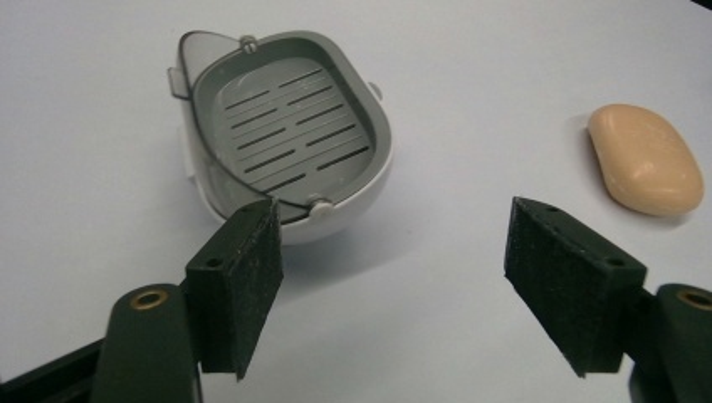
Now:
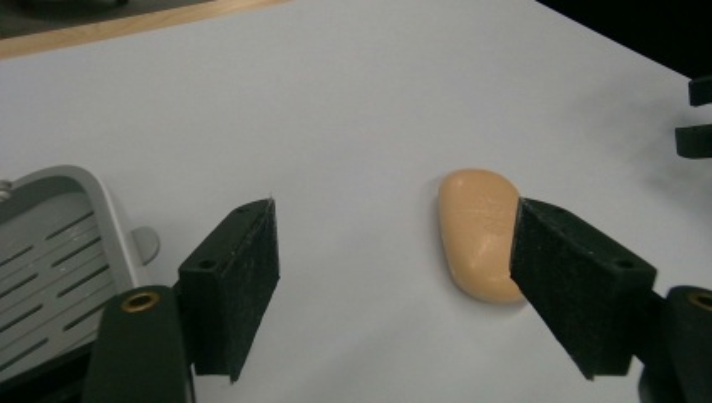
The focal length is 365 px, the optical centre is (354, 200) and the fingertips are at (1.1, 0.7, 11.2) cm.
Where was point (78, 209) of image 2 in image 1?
[306, 68]
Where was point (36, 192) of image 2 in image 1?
[273, 52]
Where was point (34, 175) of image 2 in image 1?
[276, 37]
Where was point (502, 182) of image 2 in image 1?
[655, 116]
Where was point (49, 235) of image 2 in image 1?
[282, 84]
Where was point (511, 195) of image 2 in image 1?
[666, 127]
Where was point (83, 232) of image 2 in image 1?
[311, 83]
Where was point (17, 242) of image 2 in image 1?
[256, 87]
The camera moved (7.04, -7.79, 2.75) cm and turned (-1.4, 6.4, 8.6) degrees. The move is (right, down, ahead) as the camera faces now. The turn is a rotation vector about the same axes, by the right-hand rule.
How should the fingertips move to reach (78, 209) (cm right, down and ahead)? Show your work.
In image 1: (306, 68)
Lens distortion: small
With the camera's turn undone = (306, 68) rotated by (1.4, -6.4, -8.6) degrees = (242, 67)
Disparity in x = 242 - 78 = 164 px
Pixels from centre = 242 - 354 = -112 px
Depth = (focal length * move right - pixels from centre * move ahead) / disparity = (365 * 7.04 - (-112) * 2.75) / 164 = (2569.6 - (-308)) / 164 = 2877.6 / 164 = 17.5 cm
Right of the camera ≈ -13.4 cm
Down from the camera ≈ 0.4 cm
Offset = (right, down, depth) - fingertips = (-13.4, 0.4, 17.5) - (1.1, 0.7, 11.2) = (-14.5, -0.3, 6.3) cm
If I closed now, would that point be between the fingertips? no
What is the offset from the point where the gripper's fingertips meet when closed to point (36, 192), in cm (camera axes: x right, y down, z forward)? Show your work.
In image 1: (273, 52)
Lens distortion: small
With the camera's turn undone = (273, 52) rotated by (1.4, -6.4, -8.6) degrees = (205, 54)
Disparity in x = 205 - 36 = 169 px
Pixels from centre = 205 - 354 = -149 px
Depth = (focal length * move right - pixels from centre * move ahead) / disparity = (365 * 7.04 - (-149) * 2.75) / 169 = (2569.6 - (-409.75)) / 169 = 2979.35 / 169 = 17.6 cm
Right of the camera ≈ -15.5 cm
Down from the camera ≈ -0.4 cm
Offset = (right, down, depth) - fingertips = (-15.5, -0.4, 17.6) - (1.1, 0.7, 11.2) = (-16.6, -1.1, 6.4) cm
If I closed now, would that point be between the fingertips? no
